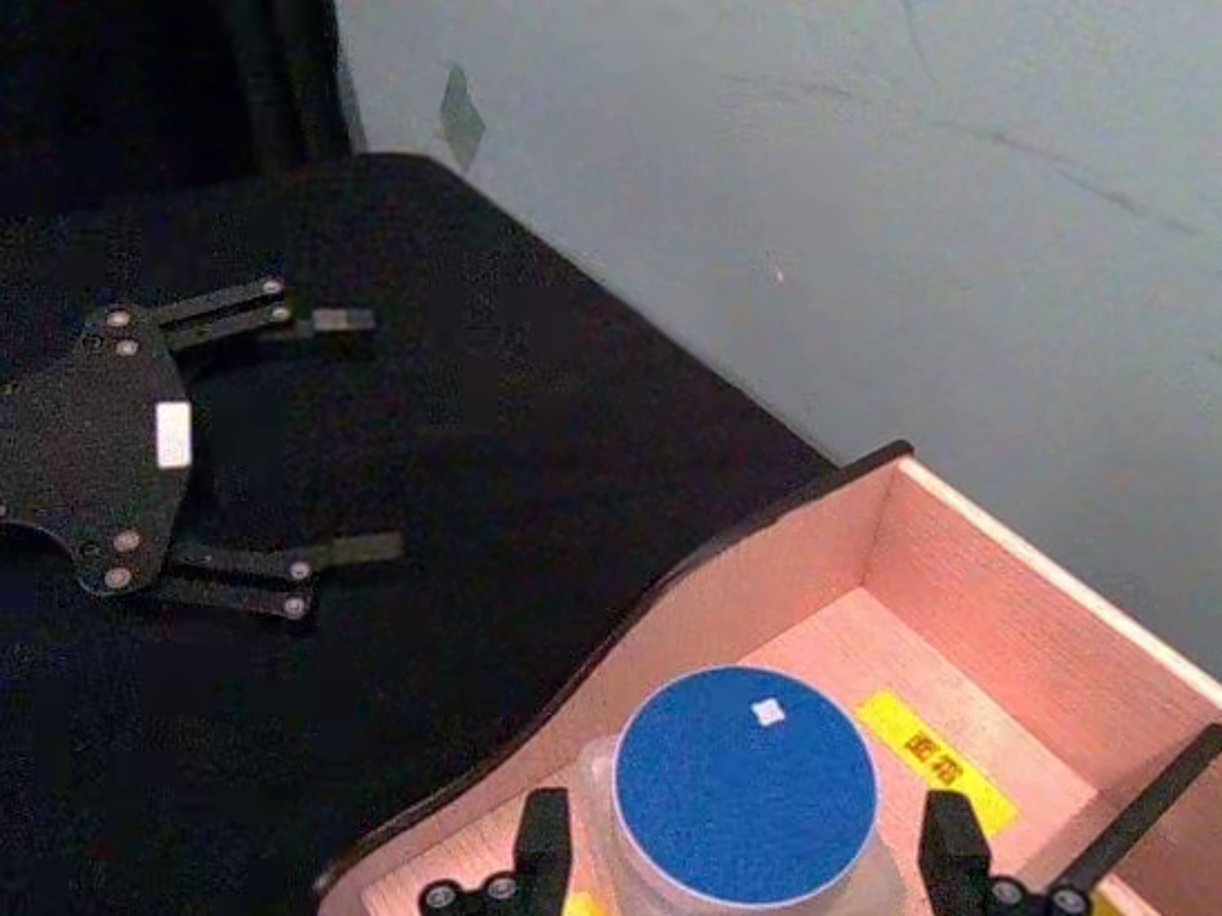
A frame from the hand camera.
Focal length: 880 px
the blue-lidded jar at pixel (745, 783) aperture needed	4.9 cm
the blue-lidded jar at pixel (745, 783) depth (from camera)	16.5 cm
